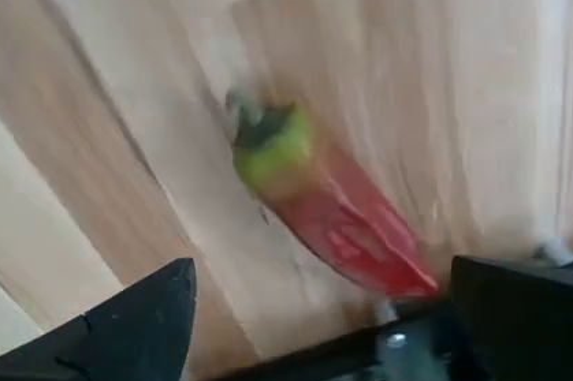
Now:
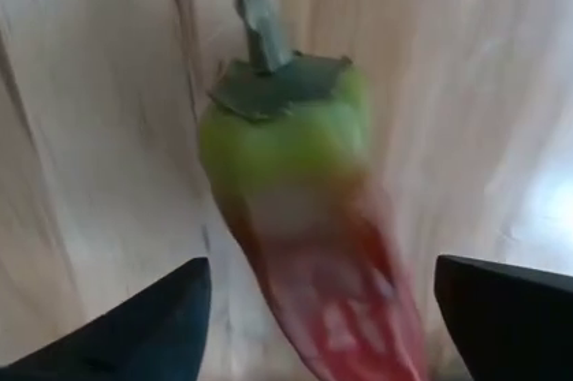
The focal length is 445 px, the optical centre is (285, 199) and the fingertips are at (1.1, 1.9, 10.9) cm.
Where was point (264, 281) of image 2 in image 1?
[295, 232]
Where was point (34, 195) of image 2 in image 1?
[170, 217]
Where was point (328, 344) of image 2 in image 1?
[344, 255]
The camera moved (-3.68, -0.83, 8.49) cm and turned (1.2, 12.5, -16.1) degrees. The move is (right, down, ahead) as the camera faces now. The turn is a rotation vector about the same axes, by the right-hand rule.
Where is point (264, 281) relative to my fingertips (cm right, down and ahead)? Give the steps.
Same point in image 1: (295, 232)
Lens distortion: small
Corrected for the turn = (295, 232) rotated by (-1.2, -12.5, 16.1) degrees = (187, 230)
Shift in x = 187 - 264 = -77 px
Pixels from centre = 187 - 285 = -98 px
Depth = (focal length * move right - pixels from centre * move ahead) / shift = (445 * (-3.68) - (-98) * 8.49) / (-77) = (-1637.6 - (-832.02)) / (-77) = -805.58 / (-77) = 10.5 cm
Right of the camera = (x - centre x) * depth / focal length = (264 - 285) * 10.5 / 445 = -0.5 cm
Down from the camera = (y - centre y) * depth / focal length = (281 - 199) * 10.5 / 445 = 1.9 cm
Offset = (right, down, depth) - fingertips = (-0.5, 1.9, 10.5) - (1.1, 1.9, 10.9) = (-1.6, 0.0, -0.4) cm
Would the fingertips close on that exact spot? yes
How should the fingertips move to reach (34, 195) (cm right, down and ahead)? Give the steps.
Same point in image 1: (170, 217)
Lens distortion: small, but there's too little parallax to triangulate reliably
Depth ≈ 11.1 cm
Right of the camera = (x - centre x) * depth / focal length = (34 - 285) * 11.1 / 445 = -6.3 cm
Down from the camera = (y - centre y) * depth / focal length = (195 - 199) * 11.1 / 445 = -0.1 cm
Offset = (right, down, depth) - fingertips = (-6.3, -0.1, 11.1) - (1.1, 1.9, 10.9) = (-7.4, -2.0, 0.2) cm
Would the fingertips close on that exact spot? no
